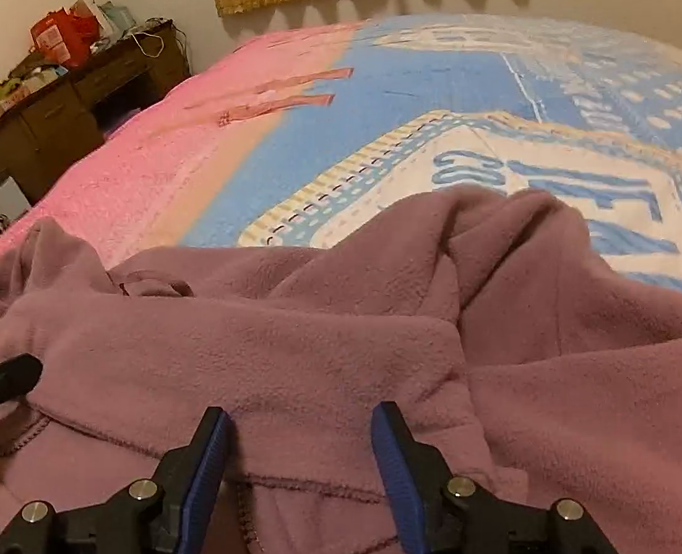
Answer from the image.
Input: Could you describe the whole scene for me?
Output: A mauve fleece item lies in front of a two-fingered gripper, on top of a bed with a pink, blue and white patterned cover. In the far left corner there is a dark wooden desk with a red bag and other clutter on it.
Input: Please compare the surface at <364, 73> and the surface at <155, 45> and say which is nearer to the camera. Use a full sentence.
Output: Comparing the surface at <364, 73> with the surface at <155, 45>, the nearer to the camera is the surface at <364, 73>.
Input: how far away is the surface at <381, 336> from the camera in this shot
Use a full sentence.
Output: The z-distance from the camera to the surface at <381, 336> is 111mm.
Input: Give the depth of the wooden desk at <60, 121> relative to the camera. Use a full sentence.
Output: The camera's distance to the wooden desk at <60, 121> comes out to 1082mm.
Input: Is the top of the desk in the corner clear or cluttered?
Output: The top of the desk is cluttered with a bag and other items.
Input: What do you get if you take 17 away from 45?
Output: It's 28
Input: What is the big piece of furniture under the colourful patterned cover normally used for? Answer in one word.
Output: Sleeping
